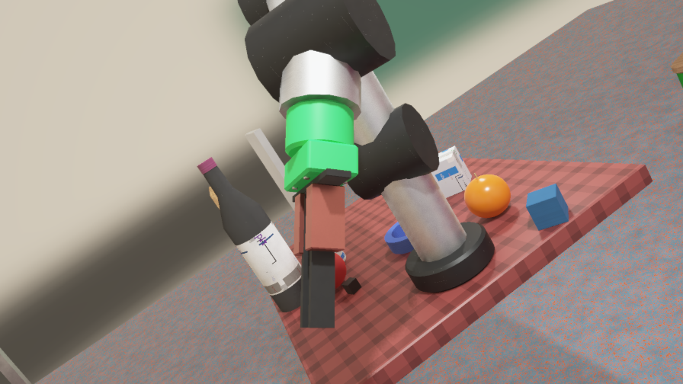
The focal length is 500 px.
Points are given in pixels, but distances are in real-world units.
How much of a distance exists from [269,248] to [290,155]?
1.494 feet

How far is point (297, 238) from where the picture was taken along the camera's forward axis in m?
0.425

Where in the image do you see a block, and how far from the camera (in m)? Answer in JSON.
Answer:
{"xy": [351, 286], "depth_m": 0.809}

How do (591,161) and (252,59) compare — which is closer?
(252,59)

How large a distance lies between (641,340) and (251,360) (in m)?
1.826

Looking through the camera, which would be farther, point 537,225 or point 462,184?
point 462,184

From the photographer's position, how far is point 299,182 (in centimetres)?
42.4

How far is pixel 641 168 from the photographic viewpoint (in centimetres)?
66.8

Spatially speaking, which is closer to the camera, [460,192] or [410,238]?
[410,238]

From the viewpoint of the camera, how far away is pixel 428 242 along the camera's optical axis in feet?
2.179

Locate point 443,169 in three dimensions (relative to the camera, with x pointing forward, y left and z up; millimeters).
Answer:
(941, -190, 42)

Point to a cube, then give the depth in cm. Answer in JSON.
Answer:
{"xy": [547, 207], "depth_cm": 64.7}

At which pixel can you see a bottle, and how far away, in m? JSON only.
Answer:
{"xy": [257, 240], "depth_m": 0.861}

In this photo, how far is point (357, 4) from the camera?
0.426m

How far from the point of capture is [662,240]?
1.648 m

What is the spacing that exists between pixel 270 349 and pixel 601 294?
1613 mm

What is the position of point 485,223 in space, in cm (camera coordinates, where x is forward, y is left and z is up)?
(77.4, -22.1, -4.9)

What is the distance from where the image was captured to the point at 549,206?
645 millimetres

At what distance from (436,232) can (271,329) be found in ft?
7.551

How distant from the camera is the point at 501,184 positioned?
29.56 inches
